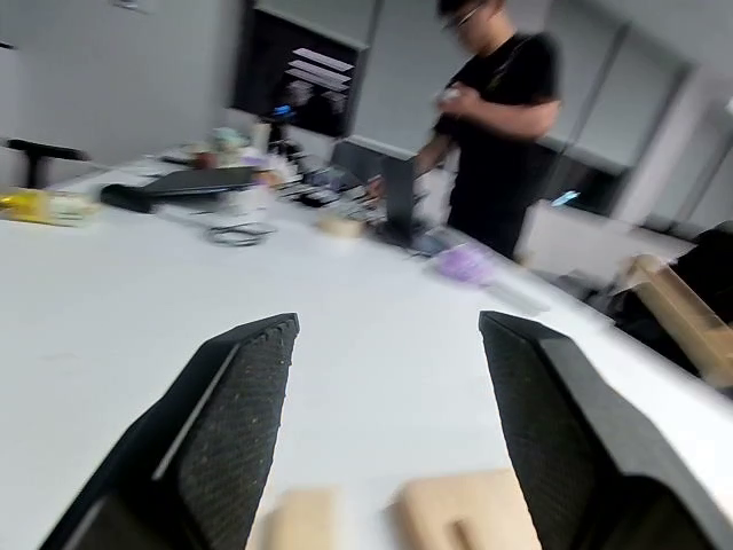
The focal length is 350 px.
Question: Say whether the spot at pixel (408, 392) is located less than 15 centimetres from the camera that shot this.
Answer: No

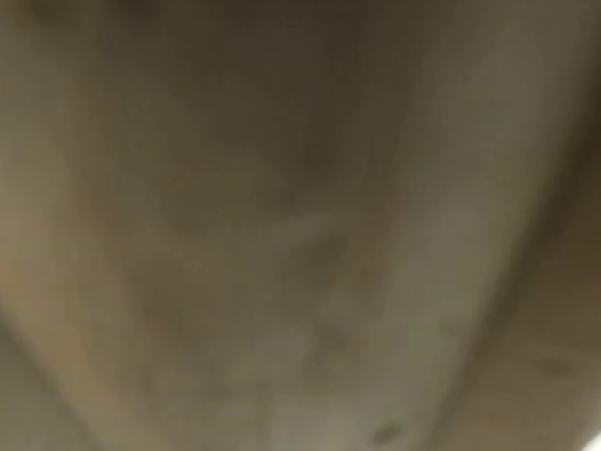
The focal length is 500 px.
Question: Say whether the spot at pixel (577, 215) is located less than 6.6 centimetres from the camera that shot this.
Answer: Yes

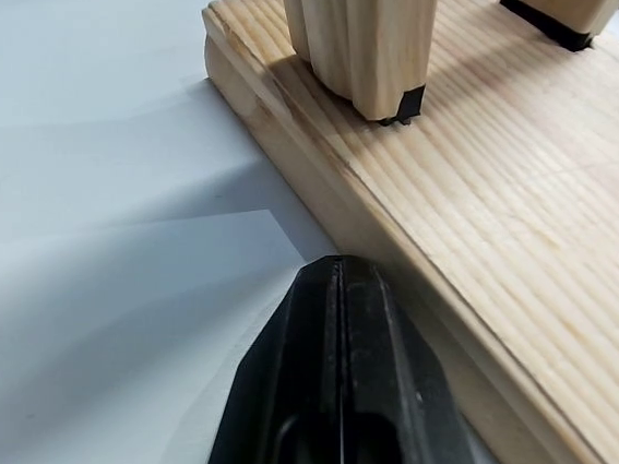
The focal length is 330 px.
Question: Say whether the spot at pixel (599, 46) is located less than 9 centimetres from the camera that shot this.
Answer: No

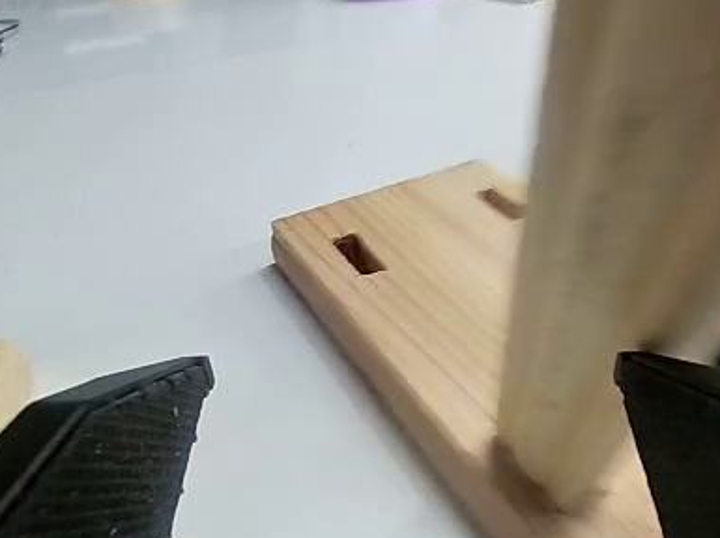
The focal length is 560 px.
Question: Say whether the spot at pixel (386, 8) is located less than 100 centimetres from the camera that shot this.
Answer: Yes

